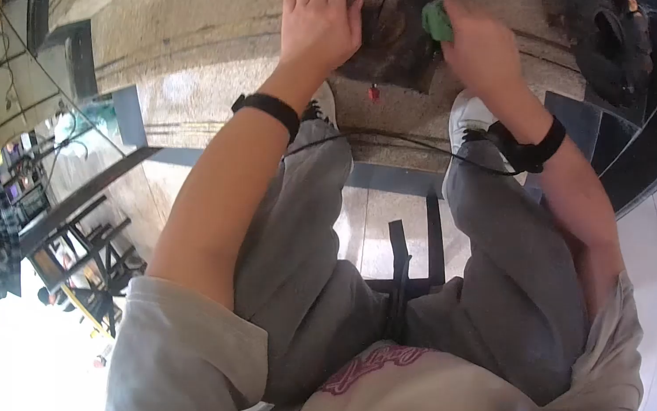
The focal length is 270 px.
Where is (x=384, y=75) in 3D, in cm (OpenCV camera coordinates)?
(7.9, -18.0, 34.1)

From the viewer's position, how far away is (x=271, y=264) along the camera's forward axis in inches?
9.50

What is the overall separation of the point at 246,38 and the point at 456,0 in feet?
1.17

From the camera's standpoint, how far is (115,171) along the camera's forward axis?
82.7 cm

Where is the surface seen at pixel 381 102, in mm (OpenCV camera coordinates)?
(119, -227, 564)

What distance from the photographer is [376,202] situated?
0.95 m

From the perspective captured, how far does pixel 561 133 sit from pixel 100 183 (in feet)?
4.24

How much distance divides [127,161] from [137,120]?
0.588 feet

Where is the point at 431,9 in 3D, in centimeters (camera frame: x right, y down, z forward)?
(12.1, -22.6, 23.8)

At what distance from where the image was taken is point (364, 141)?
61.4cm

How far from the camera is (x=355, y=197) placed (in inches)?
37.66

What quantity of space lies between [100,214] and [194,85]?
6.616 ft

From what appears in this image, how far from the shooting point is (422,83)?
333 millimetres

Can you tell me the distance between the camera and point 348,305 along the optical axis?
29.1 centimetres

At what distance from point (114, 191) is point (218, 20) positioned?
5.809ft

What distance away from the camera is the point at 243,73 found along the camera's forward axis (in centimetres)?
61.7

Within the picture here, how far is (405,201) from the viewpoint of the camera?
0.91m
